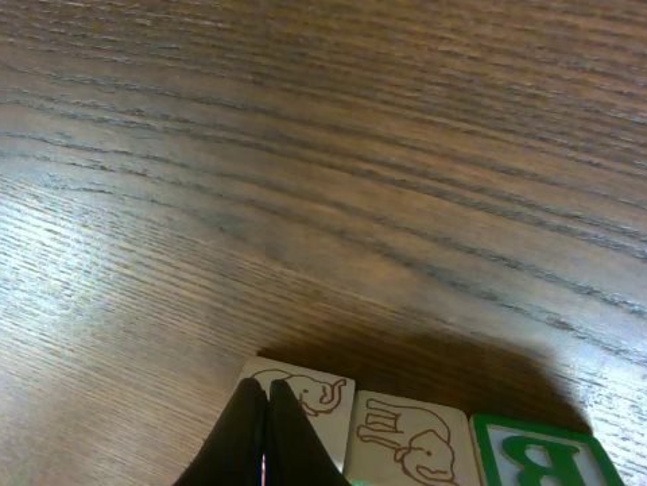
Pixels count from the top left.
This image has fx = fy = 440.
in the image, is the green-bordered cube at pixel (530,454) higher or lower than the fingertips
The green-bordered cube at pixel (530,454) is lower in the image.
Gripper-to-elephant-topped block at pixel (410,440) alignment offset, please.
3.6 centimetres to the right and 1.5 centimetres down, then it's aligned.
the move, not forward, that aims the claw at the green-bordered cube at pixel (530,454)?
Correction is 6.3 centimetres to the right and 1.6 centimetres down.
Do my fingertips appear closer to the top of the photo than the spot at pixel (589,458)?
Yes.
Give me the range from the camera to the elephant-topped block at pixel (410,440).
It's roughly 10.4 centimetres from the lens.
